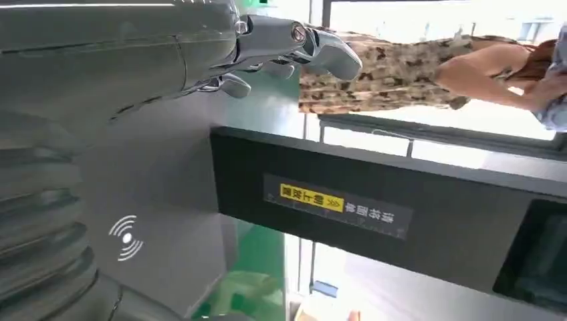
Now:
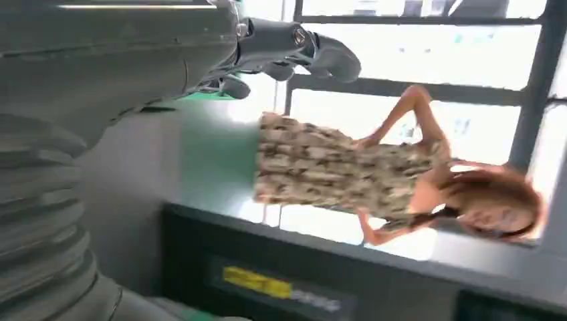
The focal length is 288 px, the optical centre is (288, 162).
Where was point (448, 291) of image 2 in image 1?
[520, 201]
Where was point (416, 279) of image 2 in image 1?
[481, 189]
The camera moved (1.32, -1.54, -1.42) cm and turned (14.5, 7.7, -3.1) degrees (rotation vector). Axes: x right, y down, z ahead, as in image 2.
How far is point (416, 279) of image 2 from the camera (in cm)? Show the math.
In image 1: (481, 189)
Lens distortion: small
Corrected for the turn = (481, 189) rotated by (-14.5, -7.7, 3.1) degrees = (435, 270)
Parallax in x = 435 - 416 = 19 px
Pixels from centre = 435 - 288 = 147 px
Depth = (focal length * move right - pixels from centre * move ahead) / parallax = (288 * 1.32 - 147 * (-1.42)) / 19 = (380.16 - (-208.74)) / 19 = 588.9 / 19 = 31.0 cm
